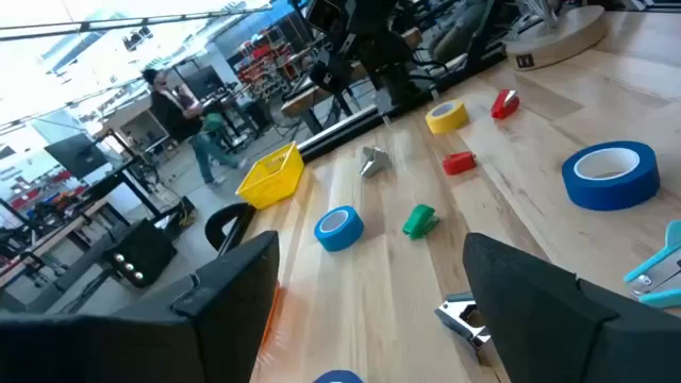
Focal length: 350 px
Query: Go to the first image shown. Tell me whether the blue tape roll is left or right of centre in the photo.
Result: right
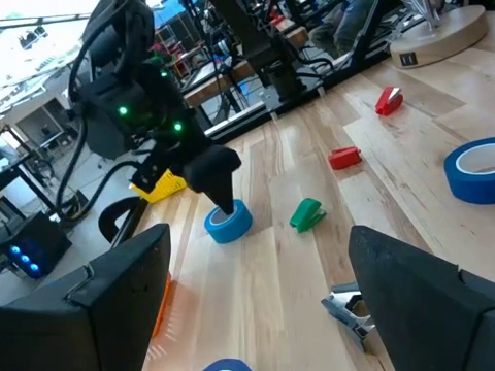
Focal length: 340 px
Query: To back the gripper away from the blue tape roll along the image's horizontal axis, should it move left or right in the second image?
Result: left
